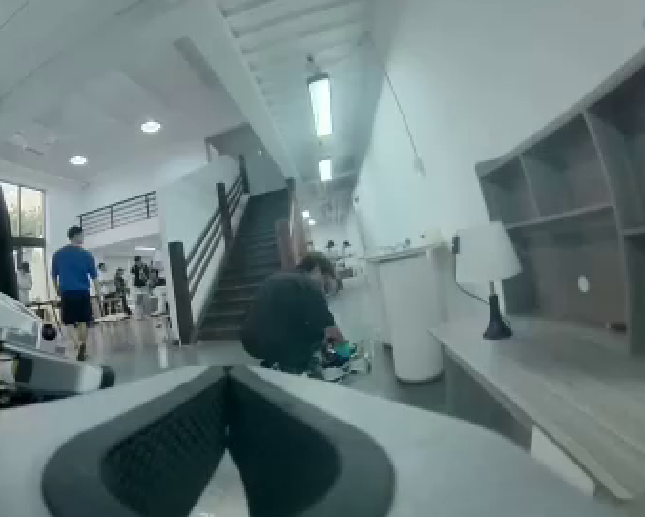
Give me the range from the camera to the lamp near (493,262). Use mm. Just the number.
911
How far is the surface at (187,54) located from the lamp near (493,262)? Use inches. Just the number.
111.0
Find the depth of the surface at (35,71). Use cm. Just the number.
118.3
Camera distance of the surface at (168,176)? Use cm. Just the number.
360.7
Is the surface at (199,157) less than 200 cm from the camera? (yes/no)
no
